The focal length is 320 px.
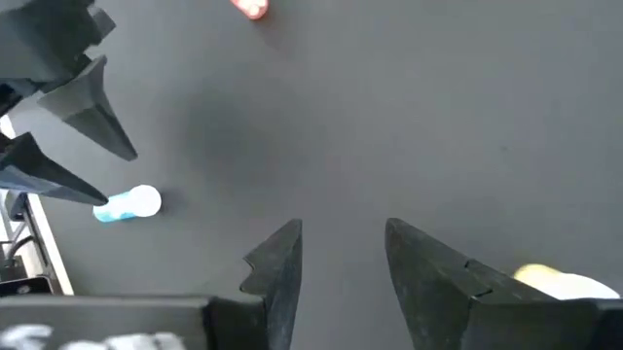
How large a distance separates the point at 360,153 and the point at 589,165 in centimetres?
11.7

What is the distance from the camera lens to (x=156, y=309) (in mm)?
34

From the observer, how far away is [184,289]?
0.831ft

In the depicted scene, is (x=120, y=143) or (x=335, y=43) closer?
(x=335, y=43)

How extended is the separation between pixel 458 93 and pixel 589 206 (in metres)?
0.086

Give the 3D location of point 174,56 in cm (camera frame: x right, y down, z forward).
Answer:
(-13.3, -11.6, 30.0)

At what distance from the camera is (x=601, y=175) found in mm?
150

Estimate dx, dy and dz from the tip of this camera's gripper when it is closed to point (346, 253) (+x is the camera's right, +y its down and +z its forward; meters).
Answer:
(0.011, 0.030, 0.090)

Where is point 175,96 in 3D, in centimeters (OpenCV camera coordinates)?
(-12.8, -7.5, 29.1)

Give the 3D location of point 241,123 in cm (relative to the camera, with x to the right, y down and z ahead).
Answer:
(-5.7, -4.2, 25.2)

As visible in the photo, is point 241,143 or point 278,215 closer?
point 278,215

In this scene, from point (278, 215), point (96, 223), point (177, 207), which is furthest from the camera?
point (96, 223)

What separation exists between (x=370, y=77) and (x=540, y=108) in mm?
99

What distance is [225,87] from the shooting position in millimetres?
266

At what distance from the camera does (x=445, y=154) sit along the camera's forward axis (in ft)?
0.598

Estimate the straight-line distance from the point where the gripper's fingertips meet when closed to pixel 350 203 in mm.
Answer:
95

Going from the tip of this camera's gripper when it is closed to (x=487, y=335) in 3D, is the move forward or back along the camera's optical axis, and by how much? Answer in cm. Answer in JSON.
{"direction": "back", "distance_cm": 5.6}

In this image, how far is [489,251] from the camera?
0.542ft

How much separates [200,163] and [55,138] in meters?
0.241

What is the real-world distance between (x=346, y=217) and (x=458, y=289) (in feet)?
0.466

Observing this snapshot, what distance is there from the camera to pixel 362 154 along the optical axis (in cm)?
20.4

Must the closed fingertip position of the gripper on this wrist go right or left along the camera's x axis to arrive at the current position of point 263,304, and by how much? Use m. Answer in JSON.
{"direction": "left", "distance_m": 0.019}

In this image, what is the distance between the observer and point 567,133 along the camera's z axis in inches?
6.21

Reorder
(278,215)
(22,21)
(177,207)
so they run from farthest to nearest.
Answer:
(177,207), (278,215), (22,21)

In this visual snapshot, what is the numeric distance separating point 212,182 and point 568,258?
23.4 cm

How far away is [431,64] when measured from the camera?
0.634ft

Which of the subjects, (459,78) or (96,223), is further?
(96,223)
